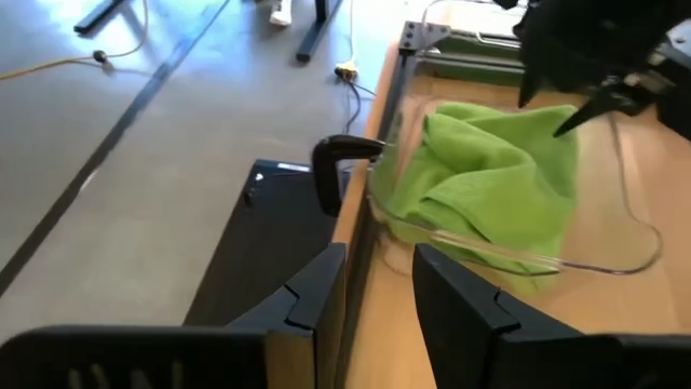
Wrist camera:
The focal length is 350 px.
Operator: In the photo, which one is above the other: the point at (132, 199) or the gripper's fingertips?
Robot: The point at (132, 199).
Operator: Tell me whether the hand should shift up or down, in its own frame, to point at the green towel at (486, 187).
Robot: Down.
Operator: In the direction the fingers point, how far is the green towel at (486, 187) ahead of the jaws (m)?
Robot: 0.167 metres.
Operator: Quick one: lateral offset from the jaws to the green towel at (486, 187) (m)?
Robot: Right: 0.099 metres.
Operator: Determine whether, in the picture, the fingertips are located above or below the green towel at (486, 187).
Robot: Below.
